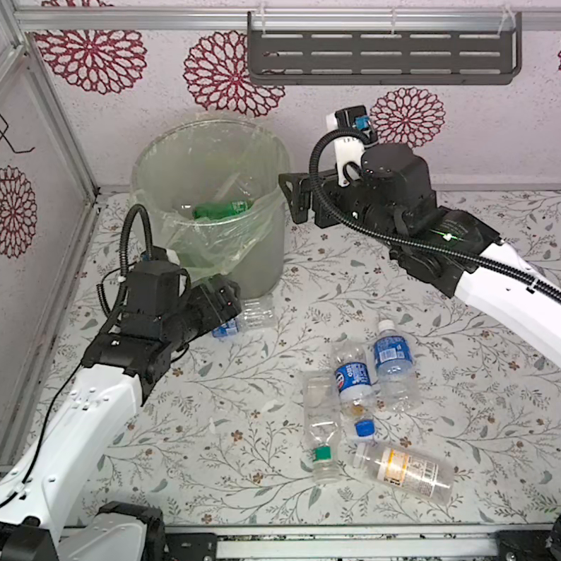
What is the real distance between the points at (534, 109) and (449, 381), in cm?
61.0
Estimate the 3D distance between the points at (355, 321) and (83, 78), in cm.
72.4
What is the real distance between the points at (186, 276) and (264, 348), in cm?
34.4
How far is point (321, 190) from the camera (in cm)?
63.3
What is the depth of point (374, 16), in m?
0.93
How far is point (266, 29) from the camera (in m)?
0.95
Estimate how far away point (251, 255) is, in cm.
87.5
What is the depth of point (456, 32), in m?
0.96
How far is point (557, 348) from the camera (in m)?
0.49
